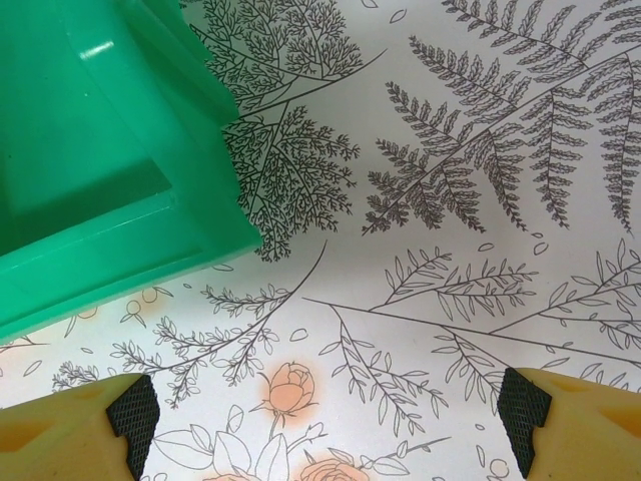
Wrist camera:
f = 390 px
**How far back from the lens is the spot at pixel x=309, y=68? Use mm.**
146 mm

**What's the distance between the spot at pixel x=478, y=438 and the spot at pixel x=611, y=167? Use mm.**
97 mm

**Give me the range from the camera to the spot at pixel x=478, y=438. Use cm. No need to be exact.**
13 cm

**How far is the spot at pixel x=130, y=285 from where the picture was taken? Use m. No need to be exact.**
0.12 m

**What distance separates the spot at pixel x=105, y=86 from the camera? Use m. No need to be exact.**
0.08 m

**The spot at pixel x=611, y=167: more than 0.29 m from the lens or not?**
no

